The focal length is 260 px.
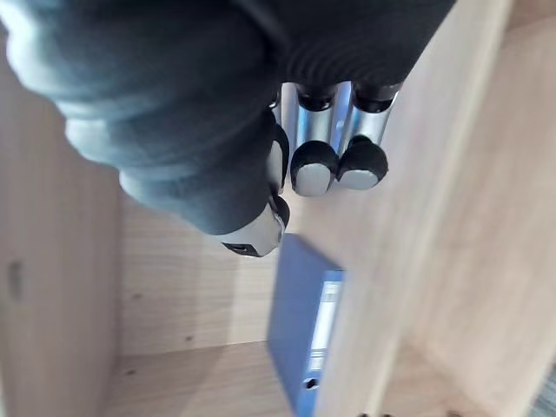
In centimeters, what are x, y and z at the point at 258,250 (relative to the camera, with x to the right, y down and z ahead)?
(-0.4, 1.1, 9.2)

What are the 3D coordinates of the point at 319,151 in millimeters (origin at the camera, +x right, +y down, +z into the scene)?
(20, -28, 109)

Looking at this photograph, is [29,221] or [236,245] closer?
[236,245]

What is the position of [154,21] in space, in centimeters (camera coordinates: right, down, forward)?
(-1.8, -3.0, 4.0)

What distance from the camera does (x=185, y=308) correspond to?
0.521 metres

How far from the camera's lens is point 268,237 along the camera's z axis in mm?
91

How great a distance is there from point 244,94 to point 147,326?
21.50 inches

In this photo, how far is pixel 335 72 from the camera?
0.237 ft

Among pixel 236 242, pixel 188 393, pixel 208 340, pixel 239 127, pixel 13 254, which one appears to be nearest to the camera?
pixel 239 127

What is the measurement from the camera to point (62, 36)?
38 millimetres

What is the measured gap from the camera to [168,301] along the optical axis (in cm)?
50.5

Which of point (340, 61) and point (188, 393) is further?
point (188, 393)

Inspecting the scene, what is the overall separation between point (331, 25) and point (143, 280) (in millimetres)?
511

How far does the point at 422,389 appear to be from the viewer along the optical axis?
550 millimetres

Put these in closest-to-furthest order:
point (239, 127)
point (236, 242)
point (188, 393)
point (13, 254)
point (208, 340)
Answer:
point (239, 127), point (236, 242), point (13, 254), point (188, 393), point (208, 340)

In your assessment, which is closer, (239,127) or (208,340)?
(239,127)

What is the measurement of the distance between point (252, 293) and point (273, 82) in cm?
54.9

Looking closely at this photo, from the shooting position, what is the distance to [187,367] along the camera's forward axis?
1.609ft

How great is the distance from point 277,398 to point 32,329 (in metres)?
0.394

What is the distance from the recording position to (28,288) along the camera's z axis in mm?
217

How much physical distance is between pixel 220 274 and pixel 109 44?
0.520 metres

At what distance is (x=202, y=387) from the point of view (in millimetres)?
457

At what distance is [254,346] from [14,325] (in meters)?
0.453
